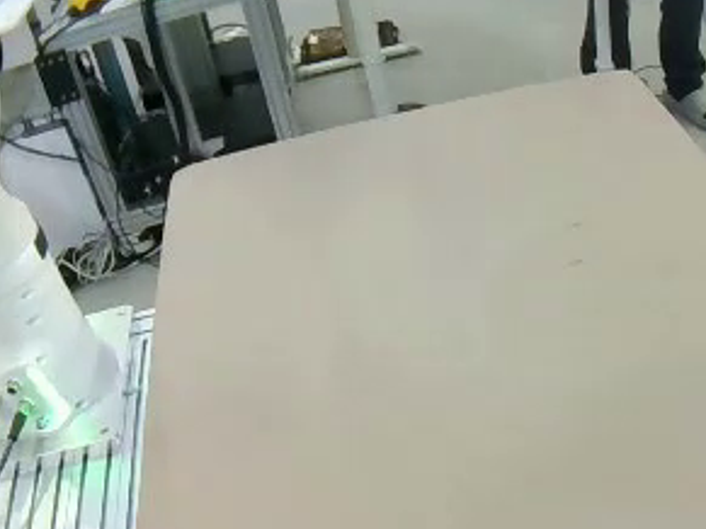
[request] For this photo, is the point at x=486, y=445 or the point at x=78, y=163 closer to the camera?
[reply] the point at x=486, y=445
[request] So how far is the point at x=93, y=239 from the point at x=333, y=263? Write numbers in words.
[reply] one hundred eighty-seven centimetres
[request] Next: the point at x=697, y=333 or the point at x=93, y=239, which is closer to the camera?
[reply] the point at x=697, y=333
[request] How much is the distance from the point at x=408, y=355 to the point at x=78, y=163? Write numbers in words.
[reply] two hundred two centimetres
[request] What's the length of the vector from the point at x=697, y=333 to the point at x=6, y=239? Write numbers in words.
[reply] sixty-eight centimetres
